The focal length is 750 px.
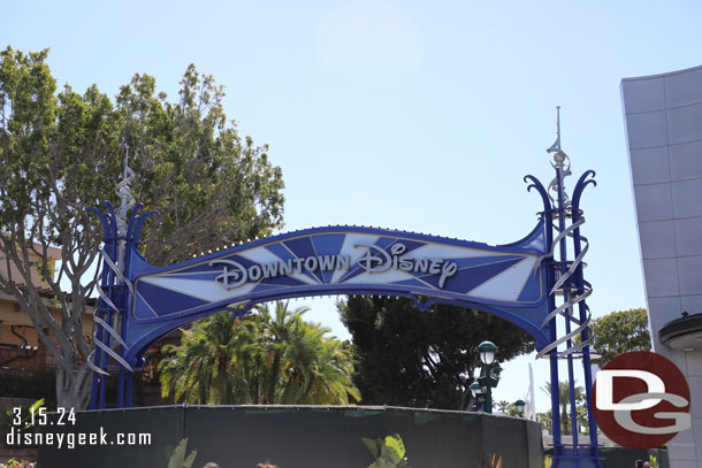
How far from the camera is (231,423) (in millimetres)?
11141

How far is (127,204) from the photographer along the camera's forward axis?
22.3m

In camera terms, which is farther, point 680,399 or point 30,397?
point 30,397

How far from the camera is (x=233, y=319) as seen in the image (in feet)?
110

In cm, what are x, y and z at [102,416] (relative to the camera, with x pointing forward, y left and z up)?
(1221, 403, -297)

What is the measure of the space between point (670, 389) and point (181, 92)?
3014cm

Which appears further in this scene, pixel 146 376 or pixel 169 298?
pixel 146 376

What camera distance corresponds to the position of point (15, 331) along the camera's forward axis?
159 ft

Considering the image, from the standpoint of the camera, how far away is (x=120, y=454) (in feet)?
38.4

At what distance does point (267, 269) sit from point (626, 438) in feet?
49.9

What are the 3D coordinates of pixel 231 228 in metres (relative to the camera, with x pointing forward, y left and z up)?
(34.28, 5.44, 0.26)

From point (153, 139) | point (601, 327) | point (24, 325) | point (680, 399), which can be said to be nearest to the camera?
point (680, 399)

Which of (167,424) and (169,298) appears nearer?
(167,424)

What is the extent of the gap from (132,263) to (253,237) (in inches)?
571

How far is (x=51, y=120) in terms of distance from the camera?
28.8 meters

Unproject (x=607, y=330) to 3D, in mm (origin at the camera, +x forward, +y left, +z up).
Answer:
(63969, -21803, -8231)

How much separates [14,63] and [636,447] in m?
28.5

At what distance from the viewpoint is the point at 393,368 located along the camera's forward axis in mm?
42719

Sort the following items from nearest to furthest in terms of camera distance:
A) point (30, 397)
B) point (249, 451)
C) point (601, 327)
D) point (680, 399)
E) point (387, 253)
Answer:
point (680, 399)
point (249, 451)
point (387, 253)
point (30, 397)
point (601, 327)

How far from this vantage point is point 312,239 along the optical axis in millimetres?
20000

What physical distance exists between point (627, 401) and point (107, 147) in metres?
26.8

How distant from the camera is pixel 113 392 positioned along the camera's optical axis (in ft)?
143

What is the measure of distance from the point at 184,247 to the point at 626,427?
30.0 m
